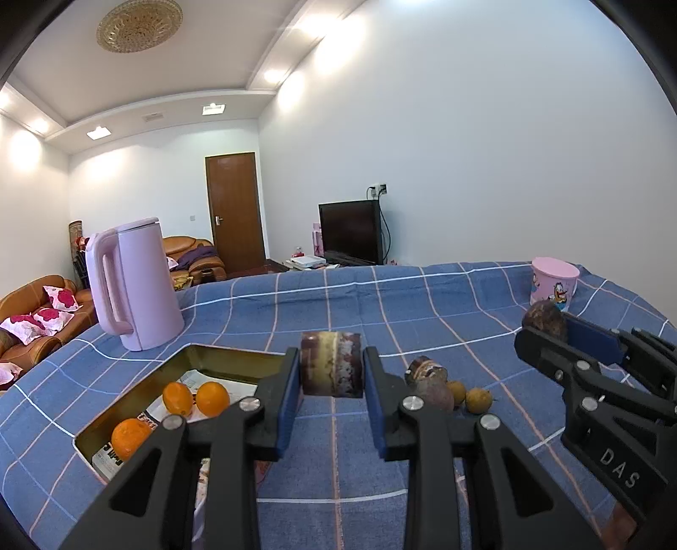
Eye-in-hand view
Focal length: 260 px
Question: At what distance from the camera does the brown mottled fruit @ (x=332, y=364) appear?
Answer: 0.109 m

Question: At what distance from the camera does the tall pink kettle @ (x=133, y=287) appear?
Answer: 0.327 m

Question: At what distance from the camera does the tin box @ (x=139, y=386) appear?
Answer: 0.197 m

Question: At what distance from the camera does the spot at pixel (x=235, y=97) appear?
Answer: 2.777 m

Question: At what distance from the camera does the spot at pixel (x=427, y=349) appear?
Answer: 0.310 m

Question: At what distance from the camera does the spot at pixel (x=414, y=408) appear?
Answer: 0.074 m

